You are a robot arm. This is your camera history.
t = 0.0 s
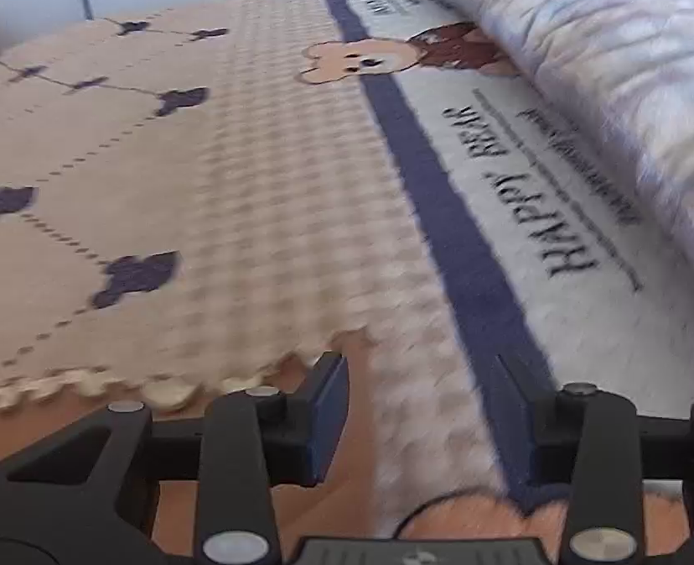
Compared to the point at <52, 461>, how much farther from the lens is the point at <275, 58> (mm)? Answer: by 585 millimeters
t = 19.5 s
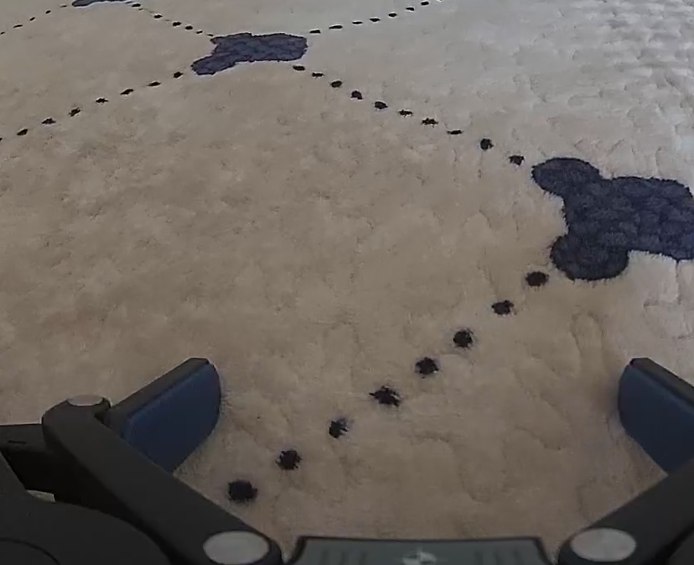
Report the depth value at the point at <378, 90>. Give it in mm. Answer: About 265 millimeters from the camera.
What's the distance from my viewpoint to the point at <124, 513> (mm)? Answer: About 70 millimeters.
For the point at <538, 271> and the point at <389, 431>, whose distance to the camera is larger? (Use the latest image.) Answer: That's the point at <538, 271>.
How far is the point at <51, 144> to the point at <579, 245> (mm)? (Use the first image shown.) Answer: About 525 millimeters apart.
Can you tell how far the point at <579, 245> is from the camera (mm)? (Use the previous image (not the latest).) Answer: Maybe 319 millimeters.
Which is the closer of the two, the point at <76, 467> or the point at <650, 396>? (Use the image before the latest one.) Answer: The nearer one is the point at <76, 467>.
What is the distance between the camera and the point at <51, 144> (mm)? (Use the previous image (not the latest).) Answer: Around 588 millimeters.
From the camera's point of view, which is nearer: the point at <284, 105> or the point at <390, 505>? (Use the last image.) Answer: The point at <390, 505>, by the look of it.
